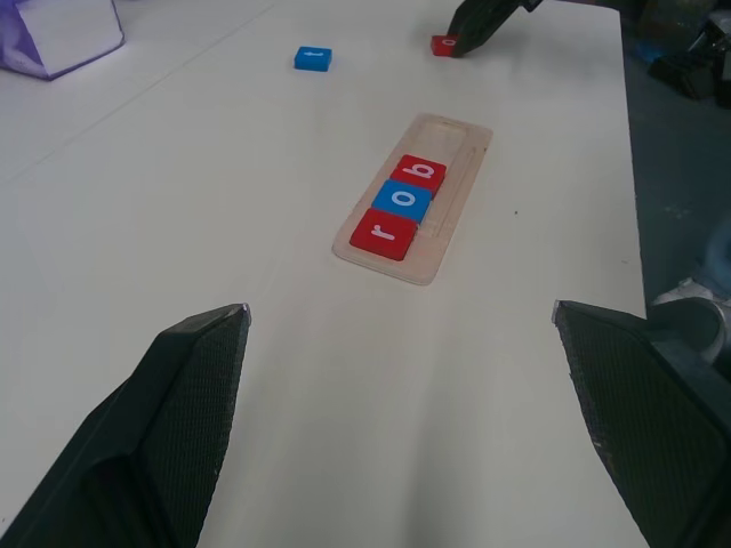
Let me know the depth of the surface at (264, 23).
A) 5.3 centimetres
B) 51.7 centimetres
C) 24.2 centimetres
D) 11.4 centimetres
B)

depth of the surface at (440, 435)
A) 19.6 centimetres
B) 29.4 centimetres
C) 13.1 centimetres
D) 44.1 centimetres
A)

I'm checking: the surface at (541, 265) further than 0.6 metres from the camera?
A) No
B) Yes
A)

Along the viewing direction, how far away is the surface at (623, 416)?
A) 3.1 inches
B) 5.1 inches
A)

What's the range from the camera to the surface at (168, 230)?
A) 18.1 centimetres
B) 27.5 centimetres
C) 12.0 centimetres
B)

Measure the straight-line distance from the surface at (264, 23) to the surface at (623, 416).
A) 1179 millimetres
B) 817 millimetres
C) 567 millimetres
C)

